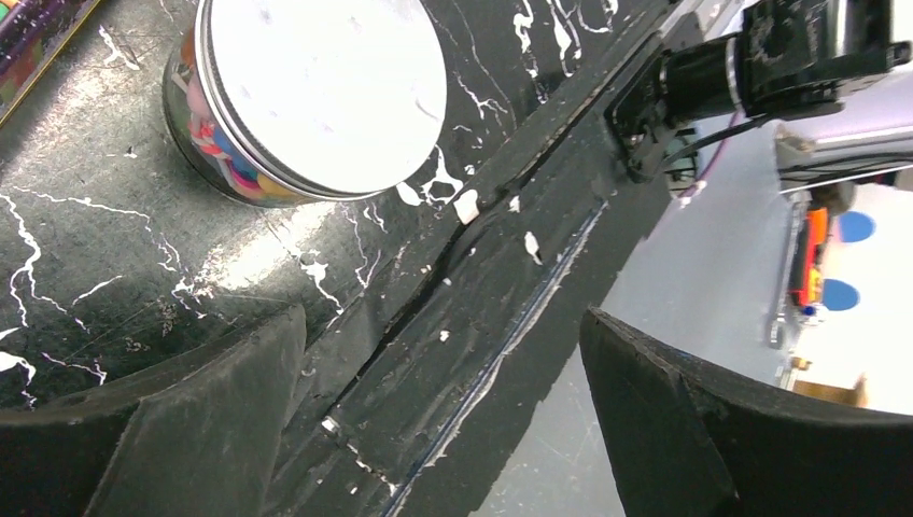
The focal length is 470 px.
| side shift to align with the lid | 1.3 in left |
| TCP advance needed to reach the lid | 2.1 in |
